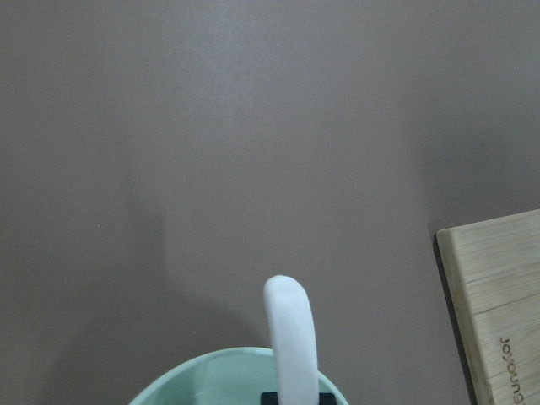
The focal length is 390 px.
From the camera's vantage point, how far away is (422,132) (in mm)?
324

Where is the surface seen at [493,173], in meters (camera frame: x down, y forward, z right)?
(-0.027, 0.341, 0.194)

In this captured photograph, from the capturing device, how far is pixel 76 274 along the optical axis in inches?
8.67

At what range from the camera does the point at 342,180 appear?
29.0 centimetres

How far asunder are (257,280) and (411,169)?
155 millimetres

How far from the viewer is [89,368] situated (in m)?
0.214

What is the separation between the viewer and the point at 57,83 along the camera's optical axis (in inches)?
9.30

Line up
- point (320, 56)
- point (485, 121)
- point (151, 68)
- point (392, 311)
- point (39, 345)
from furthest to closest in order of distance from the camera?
point (485, 121)
point (320, 56)
point (392, 311)
point (151, 68)
point (39, 345)

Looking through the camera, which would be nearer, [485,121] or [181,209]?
[181,209]

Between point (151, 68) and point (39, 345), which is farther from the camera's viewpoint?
point (151, 68)

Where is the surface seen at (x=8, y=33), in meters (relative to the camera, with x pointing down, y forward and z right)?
(-0.102, 0.232, -0.156)

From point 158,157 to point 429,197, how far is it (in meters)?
0.210

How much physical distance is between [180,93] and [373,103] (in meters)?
0.151

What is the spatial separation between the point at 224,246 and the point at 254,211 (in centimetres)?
3.1

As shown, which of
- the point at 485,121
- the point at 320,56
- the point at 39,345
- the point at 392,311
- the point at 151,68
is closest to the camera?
the point at 39,345

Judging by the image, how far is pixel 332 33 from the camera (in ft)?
1.025

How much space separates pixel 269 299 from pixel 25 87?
200 mm

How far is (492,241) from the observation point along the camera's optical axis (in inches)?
11.98

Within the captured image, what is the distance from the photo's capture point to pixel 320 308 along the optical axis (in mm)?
265

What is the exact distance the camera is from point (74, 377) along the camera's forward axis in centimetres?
21.1

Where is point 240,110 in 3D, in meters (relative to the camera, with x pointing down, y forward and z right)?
(-0.066, 0.273, -0.021)

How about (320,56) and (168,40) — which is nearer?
(168,40)

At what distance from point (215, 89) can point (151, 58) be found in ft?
0.150
